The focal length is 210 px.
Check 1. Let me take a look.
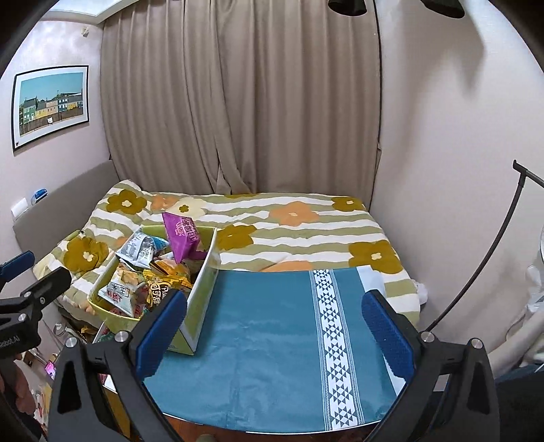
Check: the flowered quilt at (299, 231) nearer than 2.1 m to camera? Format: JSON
{"result": true}
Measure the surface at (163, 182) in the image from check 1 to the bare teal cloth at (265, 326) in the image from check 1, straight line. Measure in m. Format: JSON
{"result_m": 1.52}
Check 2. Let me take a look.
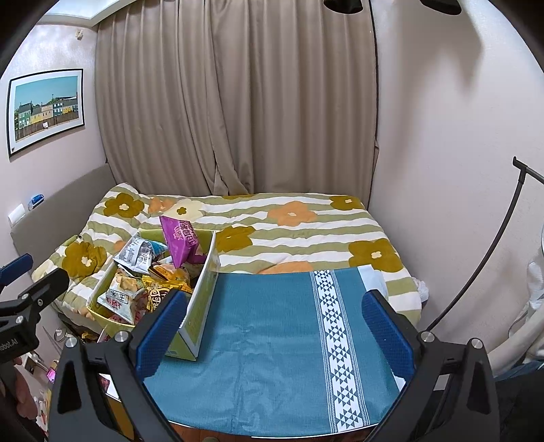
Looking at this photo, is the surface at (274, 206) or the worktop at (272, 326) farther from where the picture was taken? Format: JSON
{"result": "surface at (274, 206)"}
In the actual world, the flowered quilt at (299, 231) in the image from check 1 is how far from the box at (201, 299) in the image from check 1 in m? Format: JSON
{"result_m": 0.75}
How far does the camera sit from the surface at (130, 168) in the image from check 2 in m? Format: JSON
{"result_m": 1.40}
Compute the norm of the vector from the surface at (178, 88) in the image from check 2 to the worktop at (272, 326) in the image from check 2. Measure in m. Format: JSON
{"result_m": 1.50}
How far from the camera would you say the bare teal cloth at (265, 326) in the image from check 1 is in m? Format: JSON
{"result_m": 0.43}
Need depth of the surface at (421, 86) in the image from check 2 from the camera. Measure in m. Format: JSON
{"result_m": 0.65}
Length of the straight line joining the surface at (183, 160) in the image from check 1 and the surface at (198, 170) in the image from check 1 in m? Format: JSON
{"result_m": 0.14}
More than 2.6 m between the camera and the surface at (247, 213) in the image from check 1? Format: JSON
{"result": false}
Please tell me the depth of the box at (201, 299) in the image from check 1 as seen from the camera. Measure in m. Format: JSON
{"result_m": 0.41}
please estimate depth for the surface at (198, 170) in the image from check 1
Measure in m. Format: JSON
{"result_m": 1.47}
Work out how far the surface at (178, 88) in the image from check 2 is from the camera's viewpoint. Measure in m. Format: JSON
{"result_m": 1.08}
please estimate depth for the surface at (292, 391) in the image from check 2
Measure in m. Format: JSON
{"result_m": 0.31}
